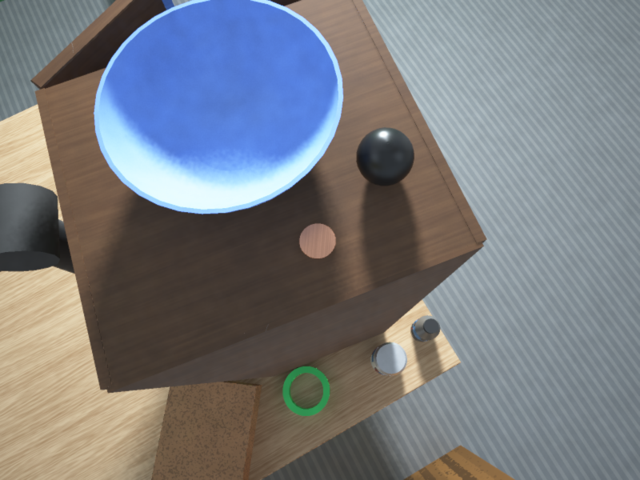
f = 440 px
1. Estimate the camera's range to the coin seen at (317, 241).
That's 12.1 inches.
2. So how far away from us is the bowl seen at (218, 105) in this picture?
It's 13.4 inches away.
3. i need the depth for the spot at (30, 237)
The spot at (30, 237) sits about 15.0 inches away.
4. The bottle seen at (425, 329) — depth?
Approximately 35.5 inches.
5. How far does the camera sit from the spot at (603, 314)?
Estimated at 68.1 inches.
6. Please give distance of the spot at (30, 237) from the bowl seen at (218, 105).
My estimate is 8.1 inches.
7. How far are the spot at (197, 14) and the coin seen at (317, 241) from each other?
Best guess: 7.4 inches.
